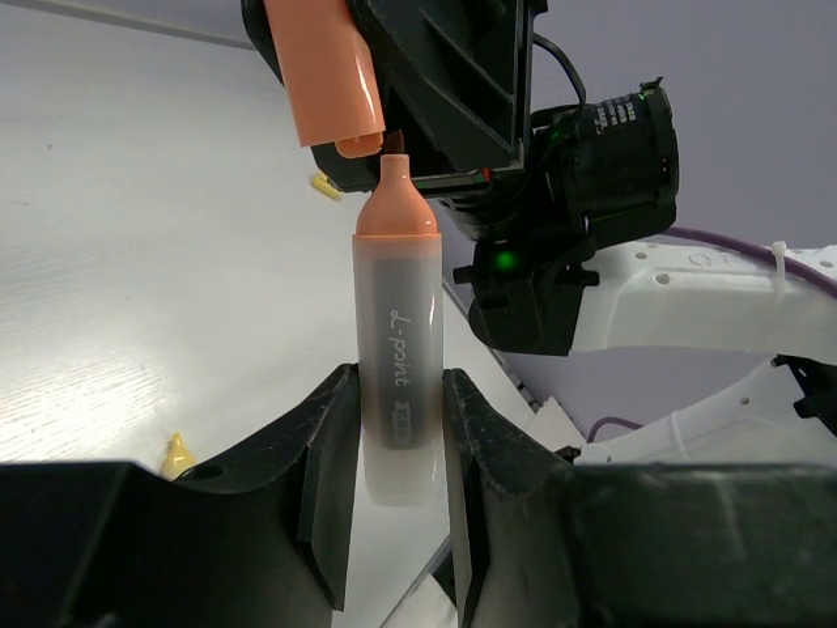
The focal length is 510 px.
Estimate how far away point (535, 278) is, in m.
0.29
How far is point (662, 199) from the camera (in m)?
0.25
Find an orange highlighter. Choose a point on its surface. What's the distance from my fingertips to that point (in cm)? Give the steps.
Where the fingertips would meet: pixel (401, 377), depth ≈ 14.9 cm
Orange highlighter: pixel (396, 245), depth ≈ 13.2 cm
Forward = object depth - fingertip depth = 13.2 - 14.9 = -1.7 cm
Right of the fingertips ≈ -0.1 cm
Down from the fingertips ≈ -3.6 cm
Straight-line distance = √(forward² + right² + down²) = √((-1.7)² + (-0.1)² + (-3.6)²) = 4.0 cm
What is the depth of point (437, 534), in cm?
51.5
